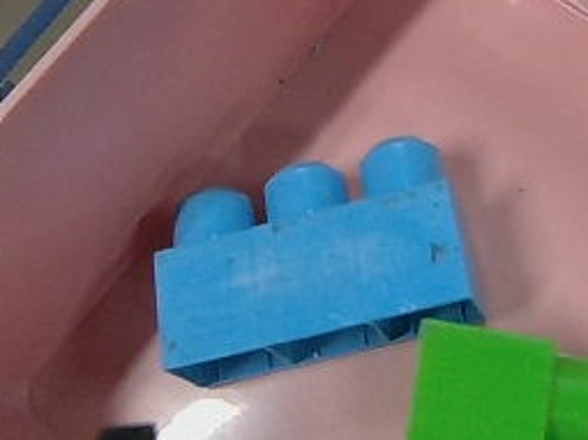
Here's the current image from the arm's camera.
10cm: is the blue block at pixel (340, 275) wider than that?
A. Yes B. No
B. No
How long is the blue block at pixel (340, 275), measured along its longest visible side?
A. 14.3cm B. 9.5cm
B. 9.5cm
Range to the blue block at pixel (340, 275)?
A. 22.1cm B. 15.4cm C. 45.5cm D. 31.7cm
D. 31.7cm
